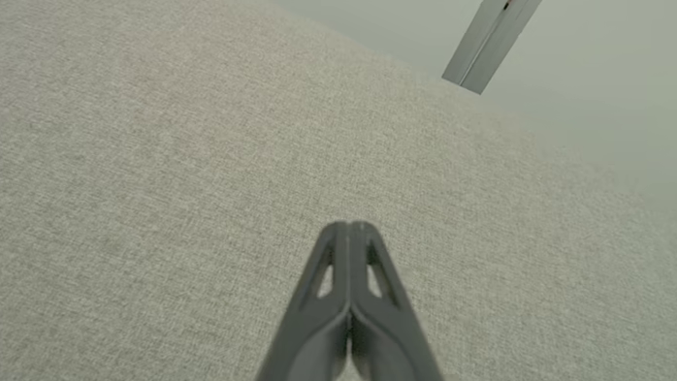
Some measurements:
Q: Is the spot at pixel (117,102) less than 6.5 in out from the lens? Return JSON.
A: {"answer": false}
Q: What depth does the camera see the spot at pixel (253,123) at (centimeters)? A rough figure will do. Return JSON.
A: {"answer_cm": 28}
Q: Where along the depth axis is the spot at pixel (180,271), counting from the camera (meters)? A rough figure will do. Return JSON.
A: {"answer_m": 0.19}
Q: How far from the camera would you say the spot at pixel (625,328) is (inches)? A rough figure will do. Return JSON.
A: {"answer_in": 10}
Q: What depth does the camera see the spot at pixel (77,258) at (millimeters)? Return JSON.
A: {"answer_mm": 182}
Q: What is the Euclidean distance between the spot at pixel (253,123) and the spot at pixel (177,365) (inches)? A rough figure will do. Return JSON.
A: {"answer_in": 6}
